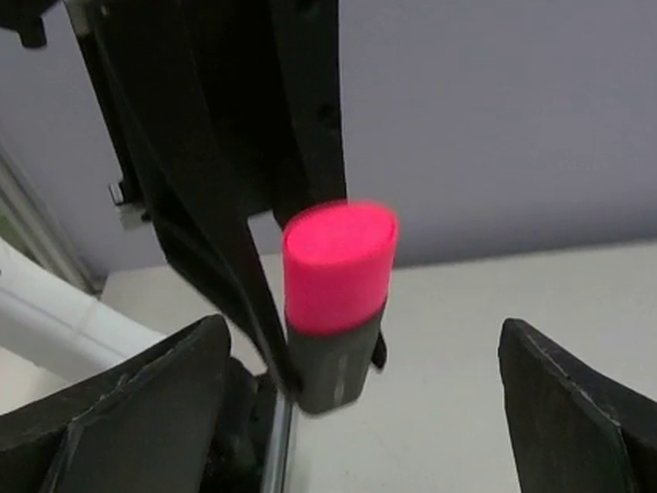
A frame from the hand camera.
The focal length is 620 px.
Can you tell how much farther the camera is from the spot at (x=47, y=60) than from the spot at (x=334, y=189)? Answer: 46.1 cm
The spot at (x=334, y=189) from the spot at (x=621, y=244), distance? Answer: 62.1 cm
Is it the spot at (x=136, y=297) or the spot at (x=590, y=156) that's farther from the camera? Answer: the spot at (x=136, y=297)
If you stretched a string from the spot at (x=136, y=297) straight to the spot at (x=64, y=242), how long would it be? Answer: 11.3 cm
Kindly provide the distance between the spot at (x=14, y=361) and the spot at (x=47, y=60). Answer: 36.8 cm
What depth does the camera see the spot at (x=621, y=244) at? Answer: 70.6 cm
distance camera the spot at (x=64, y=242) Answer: 80.9 cm
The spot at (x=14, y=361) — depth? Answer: 78.0 cm
